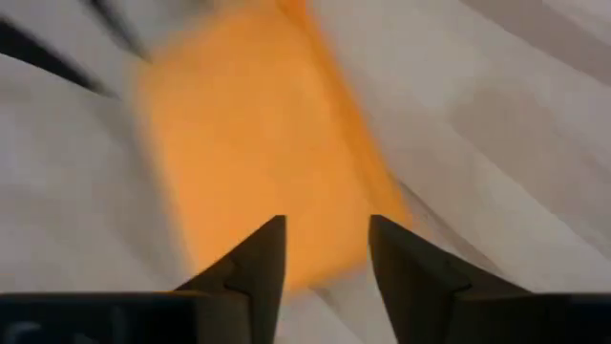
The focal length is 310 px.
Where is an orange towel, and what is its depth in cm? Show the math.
Pixel: (263, 151)
Opposite edges: (196, 28), (319, 280)
Size in pixels = sqrt((319 - 196)^2 + (280 - 28)^2) = 280 px
True size ≈ 21.7 cm
Distance = focal length * true size / size in pixels = 310 * 21.7 / 280 = 24.0 cm
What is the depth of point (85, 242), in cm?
25.5
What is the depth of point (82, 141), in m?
0.266
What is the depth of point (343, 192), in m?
0.209
